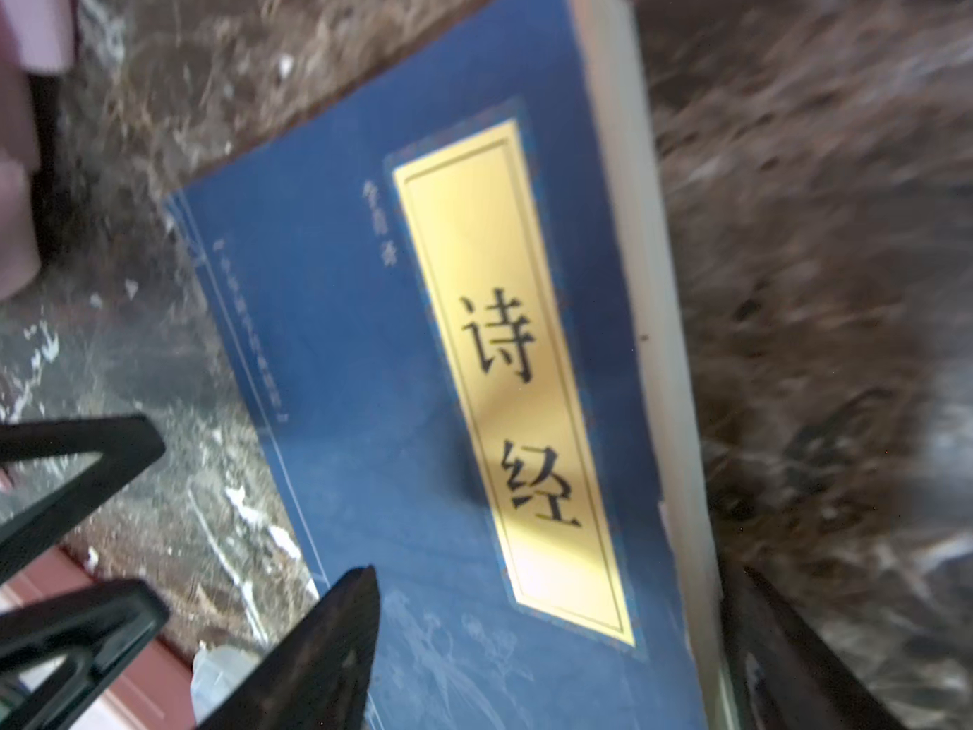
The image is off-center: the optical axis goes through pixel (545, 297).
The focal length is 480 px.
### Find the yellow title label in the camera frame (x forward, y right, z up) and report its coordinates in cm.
8.4, -1.4, 1.9

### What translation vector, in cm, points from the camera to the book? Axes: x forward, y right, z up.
9.1, -2.2, 1.3

